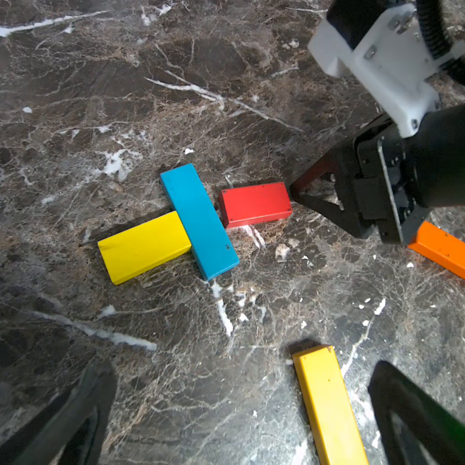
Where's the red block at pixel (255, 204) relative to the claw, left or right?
Right
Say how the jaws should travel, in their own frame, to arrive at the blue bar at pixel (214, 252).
1.8 centimetres left, 2.1 centimetres down and 11.0 centimetres forward
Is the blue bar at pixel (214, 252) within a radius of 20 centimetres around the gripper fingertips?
Yep
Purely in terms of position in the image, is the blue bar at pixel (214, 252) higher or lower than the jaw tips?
Higher
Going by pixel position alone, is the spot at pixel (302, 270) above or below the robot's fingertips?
Above
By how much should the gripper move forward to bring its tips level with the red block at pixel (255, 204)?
14.6 centimetres
